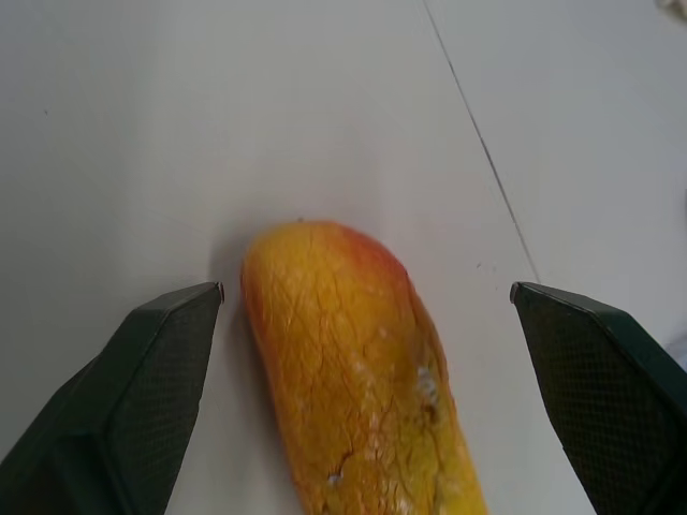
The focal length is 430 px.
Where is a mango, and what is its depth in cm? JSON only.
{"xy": [347, 337], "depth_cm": 9.2}
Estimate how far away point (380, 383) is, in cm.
9.0
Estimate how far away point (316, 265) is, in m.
0.10
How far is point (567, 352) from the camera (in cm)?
7.8
